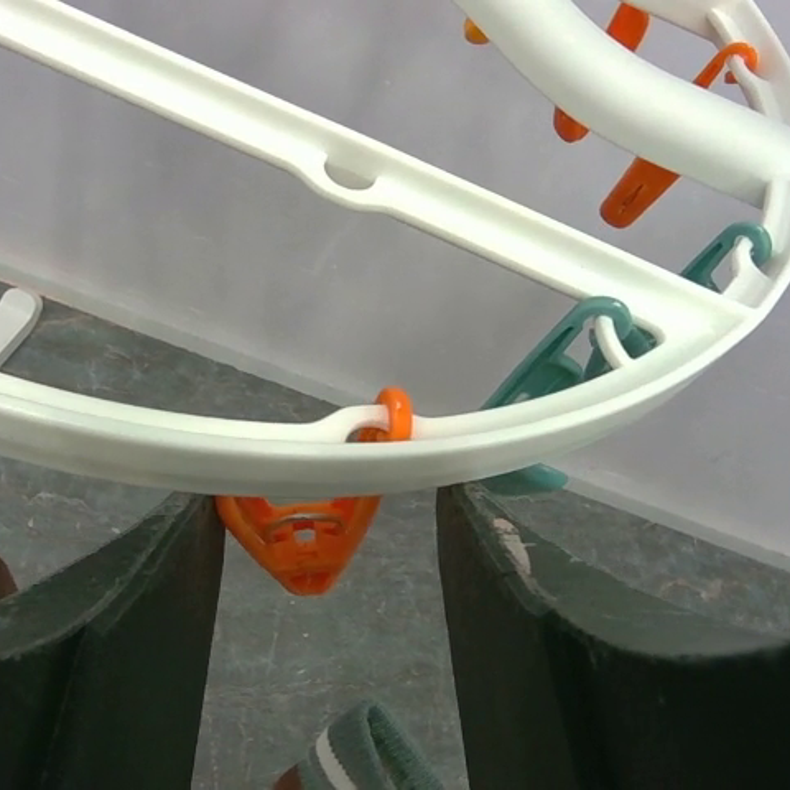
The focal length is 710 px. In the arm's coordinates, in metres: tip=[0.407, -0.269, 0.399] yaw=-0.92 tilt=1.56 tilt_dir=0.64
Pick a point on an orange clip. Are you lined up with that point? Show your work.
Orange clip: pixel (300, 539)
Where the gripper would land, going straight down: below the picture
Offset right in the picture ≈ -0.011 m
Offset up in the picture ≈ -0.022 m (as if seen from straight overhead; perspective puts the point's pixel above the landing spot)
Picture right, in the arm's axes = (cos(yaw), sin(yaw)) = (cos(-0.92), sin(-0.92)) = (0.606, -0.796)
Picture up, in the arm's axes = (-sin(yaw), cos(yaw)) = (0.796, 0.606)
Move = offset right * picture right + offset up * picture up = -0.011 * (0.606, -0.796) + (-0.022) * (0.796, 0.606) = (-0.024, -0.005) m
Goal = tip + move = (0.407, -0.269) + (-0.024, -0.005) = (0.383, -0.274) m
Distance to move = sqrt((-0.024)^2 + (-0.005)^2) = 0.025 m
Lined up (within 0.02 m)? 0.025 >= 0.02, so no
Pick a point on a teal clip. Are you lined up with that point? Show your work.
Teal clip: pixel (547, 371)
Where the gripper would land, going straight down: below the picture
Offset right in the picture ≈ 0.034 m
Offset up in the picture ≈ 0.013 m
Picture right, in the arm's axes = (cos(yaw), sin(yaw)) = (cos(-0.92), sin(-0.92)) = (0.606, -0.796)
Picture up, in the arm's axes = (-sin(yaw), cos(yaw)) = (0.796, 0.606)
Move = offset right * picture right + offset up * picture up = 0.034 * (0.606, -0.796) + 0.013 * (0.796, 0.606) = (0.031, -0.019) m
Goal = tip + move = (0.407, -0.269) + (0.031, -0.019) = (0.438, -0.288) m
Distance to move = sqrt(0.031^2 + (-0.019)^2) = 0.036 m
Lined up (within 0.02 m)? 0.036 >= 0.02, so no
